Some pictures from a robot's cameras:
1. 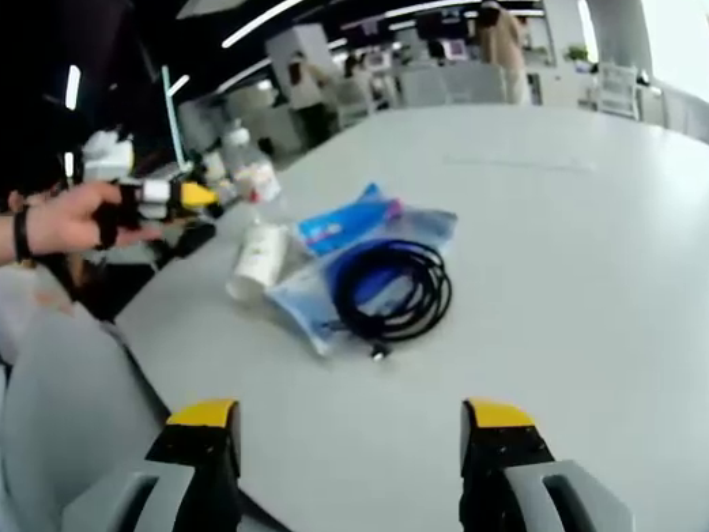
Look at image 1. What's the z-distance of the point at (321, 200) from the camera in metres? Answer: 0.500
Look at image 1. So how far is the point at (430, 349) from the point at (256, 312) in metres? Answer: 0.197
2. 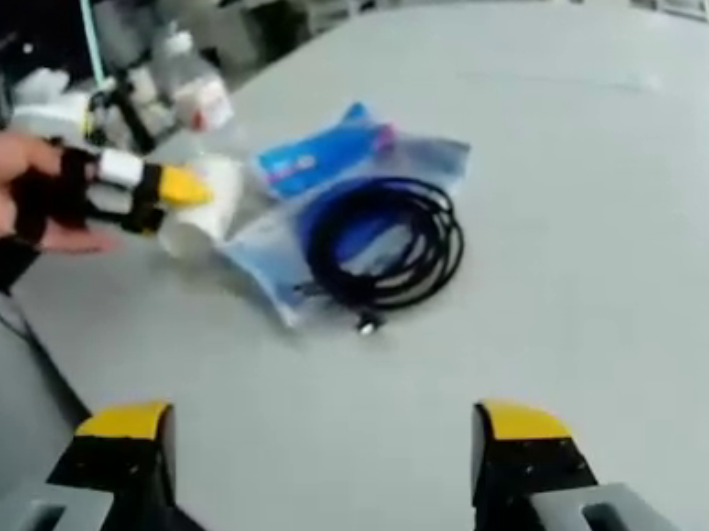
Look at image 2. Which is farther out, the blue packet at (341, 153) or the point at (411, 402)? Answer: blue packet at (341, 153)
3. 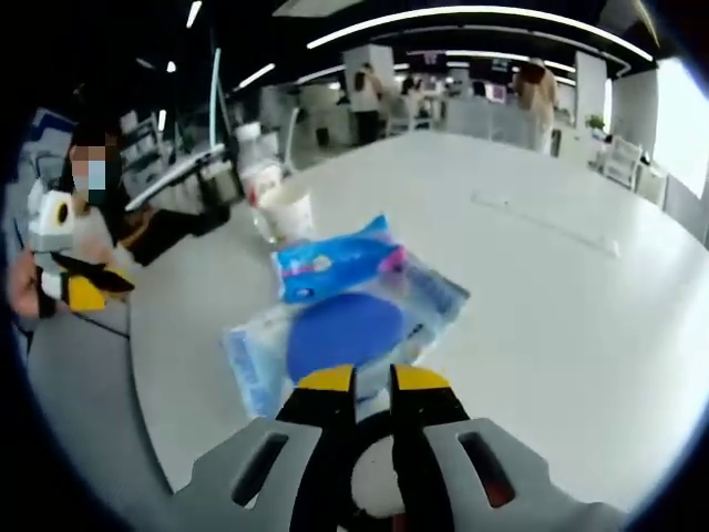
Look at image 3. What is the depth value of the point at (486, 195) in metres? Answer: 0.373
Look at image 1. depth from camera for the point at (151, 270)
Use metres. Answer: 1.489
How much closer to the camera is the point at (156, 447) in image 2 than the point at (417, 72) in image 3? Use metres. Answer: 2.451
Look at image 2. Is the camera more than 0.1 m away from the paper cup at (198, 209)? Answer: yes
